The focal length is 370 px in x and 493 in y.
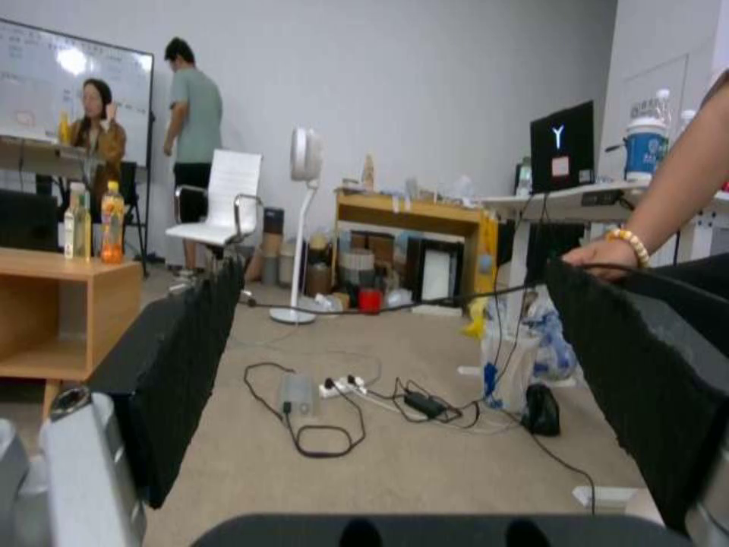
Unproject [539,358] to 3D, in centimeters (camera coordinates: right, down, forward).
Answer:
(91.6, 35.9, 196.4)

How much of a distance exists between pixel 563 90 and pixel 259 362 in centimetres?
441.8

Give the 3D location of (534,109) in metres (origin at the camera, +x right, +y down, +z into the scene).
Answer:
(2.011, -1.433, 4.443)

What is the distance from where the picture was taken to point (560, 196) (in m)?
1.433

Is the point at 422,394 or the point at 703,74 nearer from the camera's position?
the point at 422,394

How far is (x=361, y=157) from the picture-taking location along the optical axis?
410.3cm

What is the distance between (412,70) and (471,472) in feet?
12.062

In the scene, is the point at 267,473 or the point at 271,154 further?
the point at 271,154

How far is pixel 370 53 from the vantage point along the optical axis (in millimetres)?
4066

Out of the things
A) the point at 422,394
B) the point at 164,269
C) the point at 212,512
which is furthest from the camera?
the point at 164,269

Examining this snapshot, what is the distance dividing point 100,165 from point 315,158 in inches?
60.98

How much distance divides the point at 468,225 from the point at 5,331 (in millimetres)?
3198

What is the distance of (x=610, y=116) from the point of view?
3561mm

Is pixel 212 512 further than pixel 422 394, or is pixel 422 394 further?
pixel 422 394

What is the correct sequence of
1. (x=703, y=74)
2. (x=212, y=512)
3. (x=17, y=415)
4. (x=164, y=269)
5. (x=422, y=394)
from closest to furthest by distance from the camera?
(x=212, y=512) < (x=17, y=415) < (x=422, y=394) < (x=703, y=74) < (x=164, y=269)

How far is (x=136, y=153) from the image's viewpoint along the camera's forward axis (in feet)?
12.109

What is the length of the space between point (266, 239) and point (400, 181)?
5.204 ft

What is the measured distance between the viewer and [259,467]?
1077 millimetres

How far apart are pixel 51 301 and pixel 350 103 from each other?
3261 mm

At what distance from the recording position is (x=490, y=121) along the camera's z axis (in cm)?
435.0

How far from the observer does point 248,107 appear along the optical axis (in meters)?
3.914

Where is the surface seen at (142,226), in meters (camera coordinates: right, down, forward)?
(-2.260, -0.317, 3.696)

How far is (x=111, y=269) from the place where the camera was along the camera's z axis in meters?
1.183
